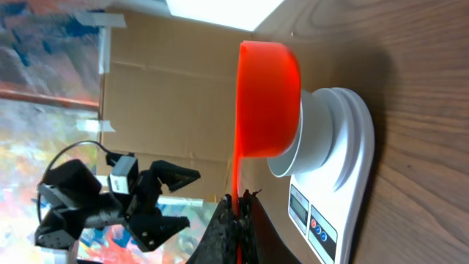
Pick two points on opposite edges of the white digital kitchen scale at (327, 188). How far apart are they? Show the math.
Real span ≈ 21.7 cm
Opposite edges: (312, 249), (349, 90)
Apparent span = √((349 - 312)² + (249 - 90)²) = 163 px
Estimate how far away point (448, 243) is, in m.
0.18
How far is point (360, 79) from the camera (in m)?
0.30
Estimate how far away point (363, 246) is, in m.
0.26
